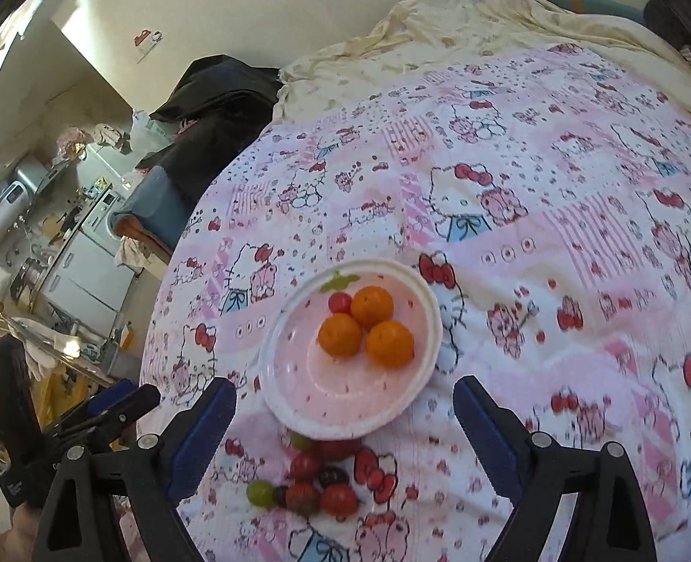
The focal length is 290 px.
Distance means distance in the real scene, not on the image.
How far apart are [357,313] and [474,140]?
316 millimetres

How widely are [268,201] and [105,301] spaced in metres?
2.419

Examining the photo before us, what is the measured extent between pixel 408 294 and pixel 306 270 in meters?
0.151

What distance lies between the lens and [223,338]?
0.378 m

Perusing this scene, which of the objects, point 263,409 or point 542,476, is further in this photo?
point 263,409

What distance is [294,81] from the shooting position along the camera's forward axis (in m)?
1.136

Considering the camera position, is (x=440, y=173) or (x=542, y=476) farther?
(x=440, y=173)

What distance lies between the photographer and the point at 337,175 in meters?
0.487

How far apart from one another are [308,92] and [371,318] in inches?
41.19

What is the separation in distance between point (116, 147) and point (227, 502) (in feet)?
11.162

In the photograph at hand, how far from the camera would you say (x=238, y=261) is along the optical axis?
463 mm

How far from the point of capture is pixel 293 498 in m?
0.195

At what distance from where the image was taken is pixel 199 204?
0.544 metres

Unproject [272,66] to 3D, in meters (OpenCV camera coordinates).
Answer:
(-0.375, -1.126, 1.198)

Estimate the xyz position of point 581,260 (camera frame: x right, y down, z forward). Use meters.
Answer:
(0.217, -0.022, 0.205)

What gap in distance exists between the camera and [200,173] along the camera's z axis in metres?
0.694

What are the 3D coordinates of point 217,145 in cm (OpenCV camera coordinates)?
(-41.2, -44.7, 82.2)

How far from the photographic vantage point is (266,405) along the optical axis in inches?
11.20

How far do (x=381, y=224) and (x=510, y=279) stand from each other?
0.179 m

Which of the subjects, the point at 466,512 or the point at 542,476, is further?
the point at 466,512

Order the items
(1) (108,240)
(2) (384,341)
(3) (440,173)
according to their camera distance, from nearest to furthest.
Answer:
(2) (384,341) < (3) (440,173) < (1) (108,240)

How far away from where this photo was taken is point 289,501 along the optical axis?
195mm

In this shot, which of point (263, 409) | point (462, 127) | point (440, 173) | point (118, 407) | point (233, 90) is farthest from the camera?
point (233, 90)
